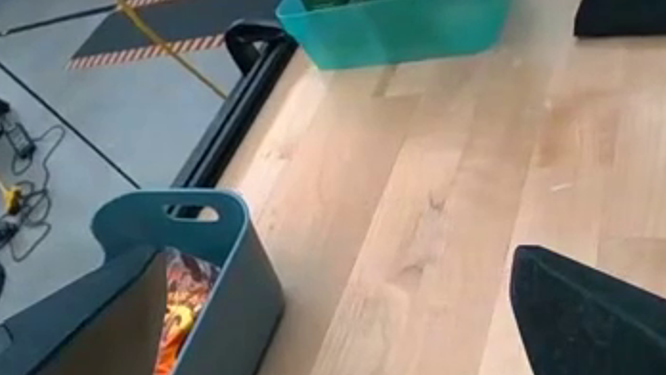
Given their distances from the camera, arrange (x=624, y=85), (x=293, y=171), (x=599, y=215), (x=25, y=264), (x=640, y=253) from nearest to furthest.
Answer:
1. (x=640, y=253)
2. (x=599, y=215)
3. (x=624, y=85)
4. (x=293, y=171)
5. (x=25, y=264)

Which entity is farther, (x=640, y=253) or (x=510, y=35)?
(x=510, y=35)

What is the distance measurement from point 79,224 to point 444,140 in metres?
2.019

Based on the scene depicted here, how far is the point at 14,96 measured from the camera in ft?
10.847

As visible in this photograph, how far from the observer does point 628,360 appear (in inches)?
3.16

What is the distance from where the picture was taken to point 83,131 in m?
2.694

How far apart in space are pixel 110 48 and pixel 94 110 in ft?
1.928

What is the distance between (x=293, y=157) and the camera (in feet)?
1.664

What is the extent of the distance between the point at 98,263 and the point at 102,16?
2.183 m

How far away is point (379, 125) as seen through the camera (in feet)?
1.607

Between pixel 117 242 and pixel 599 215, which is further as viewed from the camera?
pixel 117 242

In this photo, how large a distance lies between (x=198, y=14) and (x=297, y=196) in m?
2.780

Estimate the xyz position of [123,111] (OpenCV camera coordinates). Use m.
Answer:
(-0.930, -0.335, 2.669)

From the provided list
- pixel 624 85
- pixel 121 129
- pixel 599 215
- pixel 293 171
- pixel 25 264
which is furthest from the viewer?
pixel 121 129

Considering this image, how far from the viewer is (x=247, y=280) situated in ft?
1.166

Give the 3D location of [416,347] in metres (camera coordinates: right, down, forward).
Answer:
(0.045, 0.088, 0.350)

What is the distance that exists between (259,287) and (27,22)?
455.4 centimetres

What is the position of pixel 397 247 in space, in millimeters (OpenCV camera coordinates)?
(40, 38, 403)

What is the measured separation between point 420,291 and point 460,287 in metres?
0.024

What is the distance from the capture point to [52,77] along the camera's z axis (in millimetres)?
3290

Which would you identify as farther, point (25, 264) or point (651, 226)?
point (25, 264)

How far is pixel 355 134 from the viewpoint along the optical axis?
0.494 metres

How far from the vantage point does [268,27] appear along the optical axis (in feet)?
1.994
